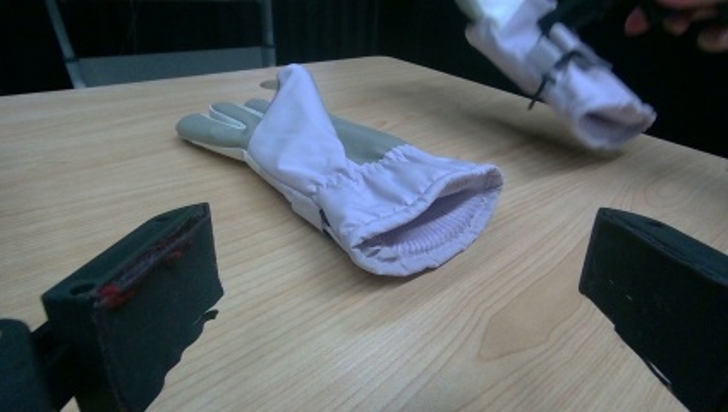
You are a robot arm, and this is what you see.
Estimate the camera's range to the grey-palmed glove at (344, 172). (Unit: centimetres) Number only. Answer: 21.1
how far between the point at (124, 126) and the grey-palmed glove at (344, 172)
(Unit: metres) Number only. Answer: 0.238
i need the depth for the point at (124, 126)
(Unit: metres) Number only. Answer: 0.327
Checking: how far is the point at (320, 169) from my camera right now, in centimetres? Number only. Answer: 21.1
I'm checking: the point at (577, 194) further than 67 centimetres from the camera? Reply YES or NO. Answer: NO
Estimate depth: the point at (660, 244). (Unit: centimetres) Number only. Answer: 7.0
